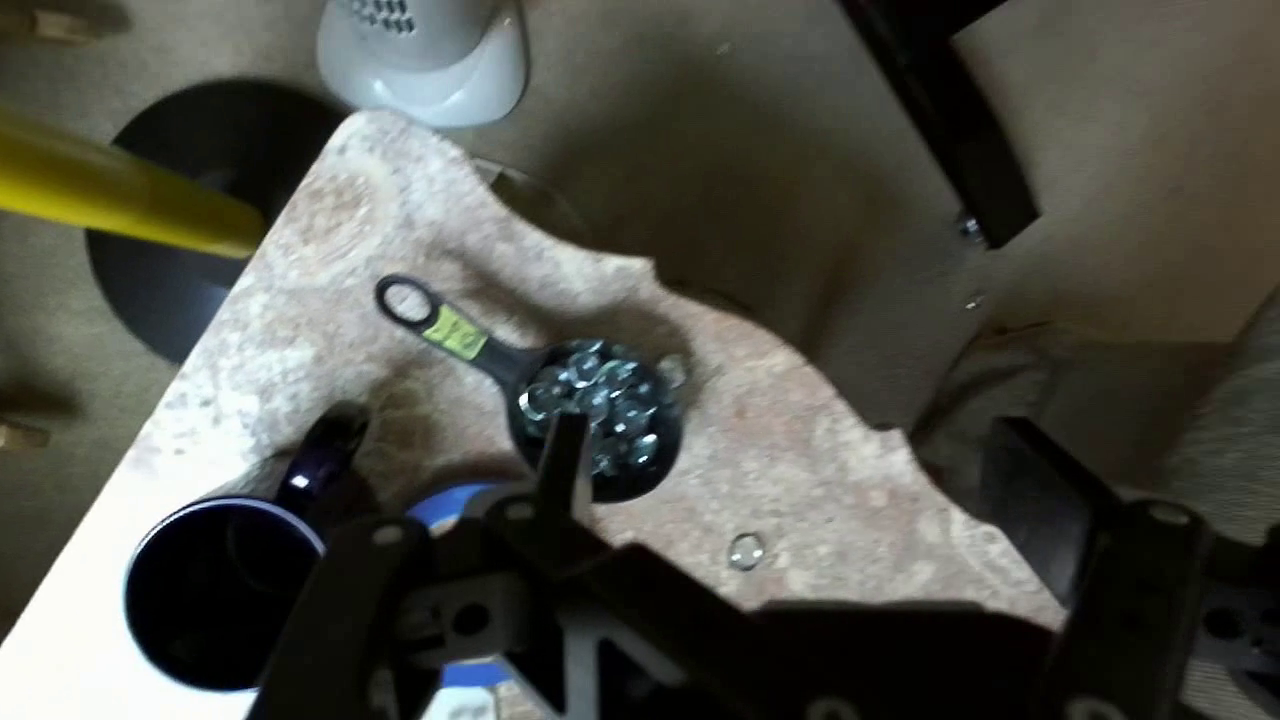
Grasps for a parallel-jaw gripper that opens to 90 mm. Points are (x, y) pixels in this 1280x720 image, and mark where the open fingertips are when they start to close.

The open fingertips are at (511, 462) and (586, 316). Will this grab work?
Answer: Yes

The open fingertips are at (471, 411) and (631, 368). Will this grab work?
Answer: No

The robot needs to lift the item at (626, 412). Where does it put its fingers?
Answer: [[514, 460], [577, 317]]

